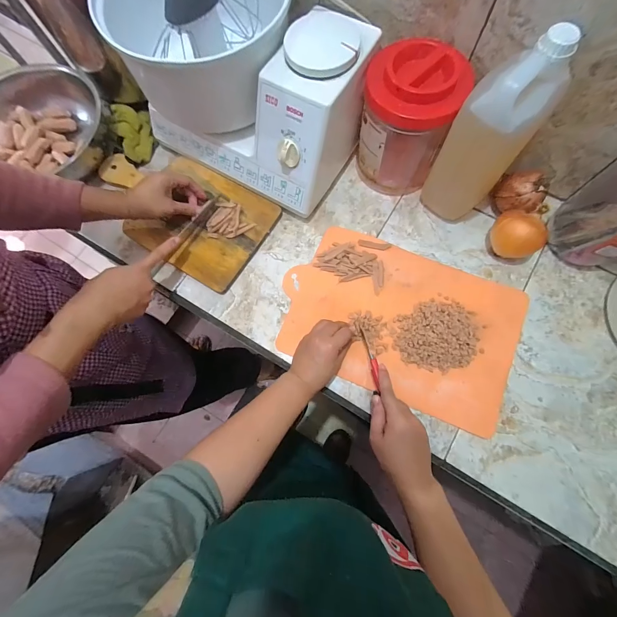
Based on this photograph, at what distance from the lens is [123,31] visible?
1.415 feet

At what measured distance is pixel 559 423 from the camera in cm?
45.6

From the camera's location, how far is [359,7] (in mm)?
464

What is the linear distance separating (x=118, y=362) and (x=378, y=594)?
20.04 inches

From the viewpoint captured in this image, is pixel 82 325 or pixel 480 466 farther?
pixel 480 466

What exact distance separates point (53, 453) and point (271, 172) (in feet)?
3.551

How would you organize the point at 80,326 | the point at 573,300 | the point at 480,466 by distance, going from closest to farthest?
1. the point at 80,326
2. the point at 480,466
3. the point at 573,300

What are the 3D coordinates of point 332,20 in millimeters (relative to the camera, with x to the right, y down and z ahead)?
(33, -383, 415)

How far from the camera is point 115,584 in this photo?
0.199 meters

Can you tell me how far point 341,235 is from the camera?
0.545 metres

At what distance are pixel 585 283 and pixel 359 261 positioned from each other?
1.201 ft

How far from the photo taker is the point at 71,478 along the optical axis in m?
0.916

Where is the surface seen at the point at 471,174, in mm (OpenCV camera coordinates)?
(251, -205, 479)

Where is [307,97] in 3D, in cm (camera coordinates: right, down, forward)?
(-0.2, -27.7, 41.1)

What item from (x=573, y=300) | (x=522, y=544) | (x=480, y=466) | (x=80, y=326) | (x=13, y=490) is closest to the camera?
(x=80, y=326)

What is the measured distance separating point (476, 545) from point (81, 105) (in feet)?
5.387

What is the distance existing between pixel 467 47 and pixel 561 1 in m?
0.105

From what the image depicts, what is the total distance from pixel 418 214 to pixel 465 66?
208mm

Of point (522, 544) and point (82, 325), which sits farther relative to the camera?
point (522, 544)

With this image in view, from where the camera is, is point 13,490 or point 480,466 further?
point 13,490

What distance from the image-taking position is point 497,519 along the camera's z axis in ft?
3.675

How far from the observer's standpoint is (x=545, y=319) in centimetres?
49.5

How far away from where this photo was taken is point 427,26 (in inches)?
17.25
